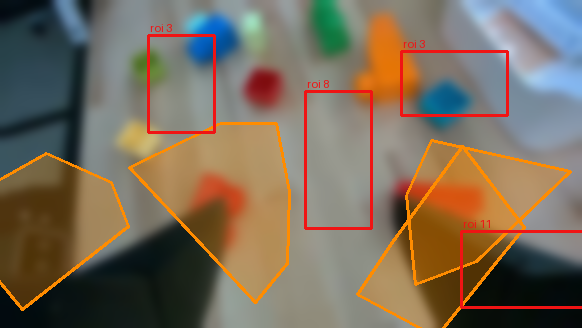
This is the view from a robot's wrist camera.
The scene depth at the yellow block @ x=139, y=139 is 30.7 centimeters.
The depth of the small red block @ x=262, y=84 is 32.2 centimeters.
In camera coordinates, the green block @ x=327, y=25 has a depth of 31.8 centimeters.
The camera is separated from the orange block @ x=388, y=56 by 29.2 centimeters.
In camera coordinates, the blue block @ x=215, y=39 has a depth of 34.6 centimeters.
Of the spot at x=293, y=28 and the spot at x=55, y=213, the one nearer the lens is the spot at x=55, y=213.
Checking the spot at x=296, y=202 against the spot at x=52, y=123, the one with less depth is the spot at x=296, y=202.
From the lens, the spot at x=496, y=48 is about 24.7 centimeters away.
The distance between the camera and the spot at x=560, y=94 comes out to 20.4 centimeters.
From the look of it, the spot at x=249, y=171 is 29.7 centimeters from the camera.
